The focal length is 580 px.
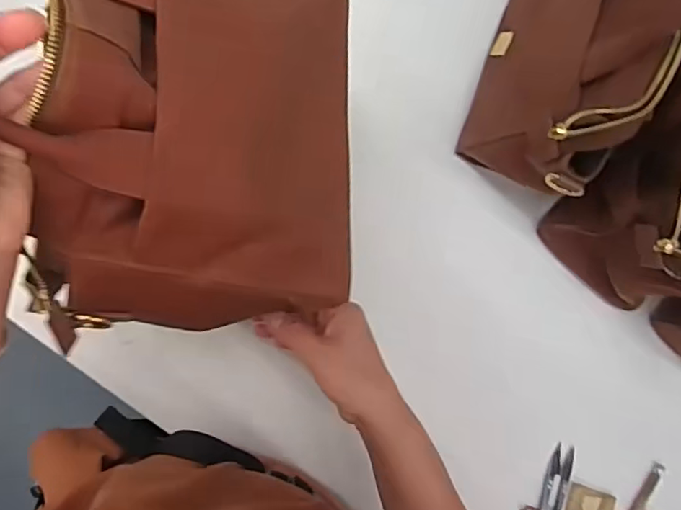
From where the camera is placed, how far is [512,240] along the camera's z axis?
2.009 ft

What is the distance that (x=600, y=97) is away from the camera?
0.470 metres

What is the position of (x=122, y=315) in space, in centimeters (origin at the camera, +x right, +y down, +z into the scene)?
(-13.6, 3.8, 34.5)

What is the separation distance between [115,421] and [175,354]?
0.339 feet

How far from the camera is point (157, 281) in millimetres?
330

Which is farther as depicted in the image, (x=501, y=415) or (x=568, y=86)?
(x=501, y=415)

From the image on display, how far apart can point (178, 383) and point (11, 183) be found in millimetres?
310

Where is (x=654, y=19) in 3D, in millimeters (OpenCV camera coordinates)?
(224, -170, 447)

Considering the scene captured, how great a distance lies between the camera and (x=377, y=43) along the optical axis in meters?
0.616

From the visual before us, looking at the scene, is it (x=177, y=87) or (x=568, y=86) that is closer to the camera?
(x=177, y=87)

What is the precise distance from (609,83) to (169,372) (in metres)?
0.441

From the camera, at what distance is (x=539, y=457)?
0.592 m

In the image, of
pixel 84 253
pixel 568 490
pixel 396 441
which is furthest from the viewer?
pixel 568 490

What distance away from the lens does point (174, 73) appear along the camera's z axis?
1.022ft

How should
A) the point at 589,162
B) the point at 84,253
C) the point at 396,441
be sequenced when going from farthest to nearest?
the point at 589,162, the point at 396,441, the point at 84,253

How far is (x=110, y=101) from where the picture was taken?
280 mm

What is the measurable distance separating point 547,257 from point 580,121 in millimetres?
197

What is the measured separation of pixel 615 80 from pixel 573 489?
39.1 cm

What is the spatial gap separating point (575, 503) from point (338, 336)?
0.336 m

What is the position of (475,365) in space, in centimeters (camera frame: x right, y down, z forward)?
(14.1, 11.9, 62.4)

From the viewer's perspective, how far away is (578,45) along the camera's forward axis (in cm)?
49.9

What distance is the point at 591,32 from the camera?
0.494 m

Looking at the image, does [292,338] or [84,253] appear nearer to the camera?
[84,253]
